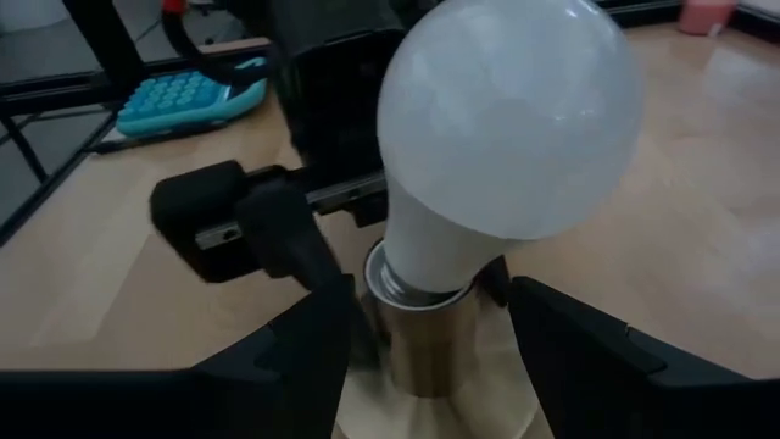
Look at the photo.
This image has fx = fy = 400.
the fingertips are the origin. camera axes are x right, y down, z forward. where is the teal calculator, in m?
(-0.229, -0.140, 0.291)
I'm trying to figure out where the bulb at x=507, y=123 is compared to the tips of the gripper fingers. Can you give me x, y, z in m? The axes follow the camera: x right, y down, z forward.
(0.011, -0.037, -0.034)
Give three numbers, x, y, z, in m: the position of the metal socket cylinder relative to the camera, with axes x right, y down, z forward.
(0.012, 0.035, 0.141)
